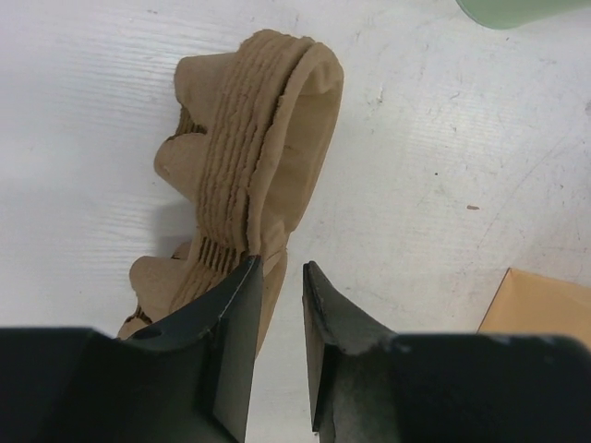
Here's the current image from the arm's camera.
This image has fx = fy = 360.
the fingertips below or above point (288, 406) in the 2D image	above
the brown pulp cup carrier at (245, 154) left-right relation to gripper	left
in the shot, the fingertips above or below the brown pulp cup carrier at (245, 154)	below
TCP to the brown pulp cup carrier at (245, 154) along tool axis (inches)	1.3
